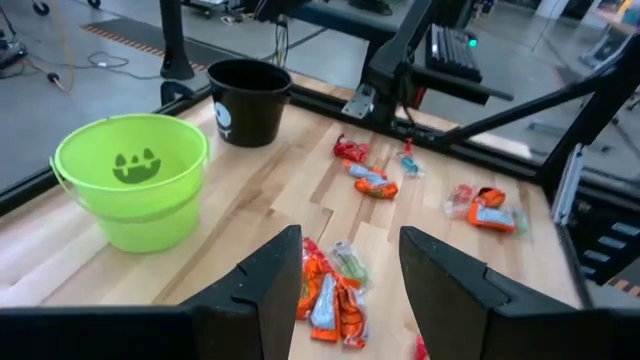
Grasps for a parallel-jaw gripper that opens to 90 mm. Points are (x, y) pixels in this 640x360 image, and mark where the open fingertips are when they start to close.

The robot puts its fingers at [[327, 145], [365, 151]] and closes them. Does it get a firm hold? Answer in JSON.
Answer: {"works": true}

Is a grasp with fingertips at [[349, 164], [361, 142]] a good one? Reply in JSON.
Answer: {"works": false, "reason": "blocked"}

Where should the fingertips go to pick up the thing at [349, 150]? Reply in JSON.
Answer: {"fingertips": [[330, 144], [367, 156]]}

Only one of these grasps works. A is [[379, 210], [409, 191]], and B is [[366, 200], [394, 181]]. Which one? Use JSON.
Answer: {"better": "B", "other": "misses"}

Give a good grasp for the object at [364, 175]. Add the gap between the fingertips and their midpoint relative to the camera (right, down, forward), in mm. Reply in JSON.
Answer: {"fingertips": [[349, 178], [370, 165]], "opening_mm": 64, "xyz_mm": [67, -20, 583]}

